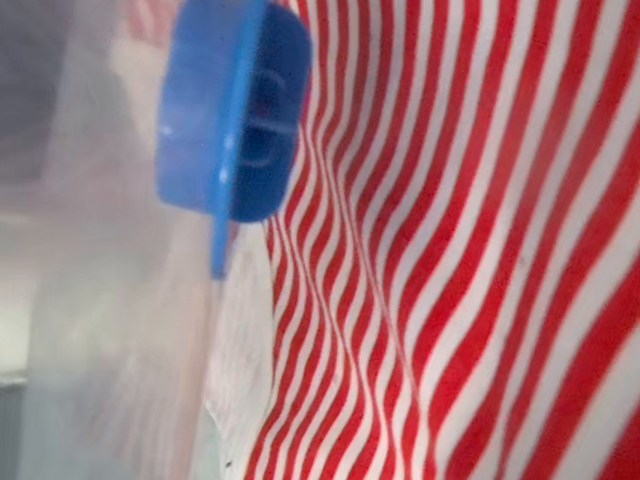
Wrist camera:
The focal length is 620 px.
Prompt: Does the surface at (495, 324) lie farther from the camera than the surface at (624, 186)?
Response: Yes

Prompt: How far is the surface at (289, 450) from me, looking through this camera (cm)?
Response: 19.6

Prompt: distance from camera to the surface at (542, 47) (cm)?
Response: 10.6

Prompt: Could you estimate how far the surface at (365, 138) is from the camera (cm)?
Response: 15.9

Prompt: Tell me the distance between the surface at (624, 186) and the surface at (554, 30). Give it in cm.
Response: 2.9

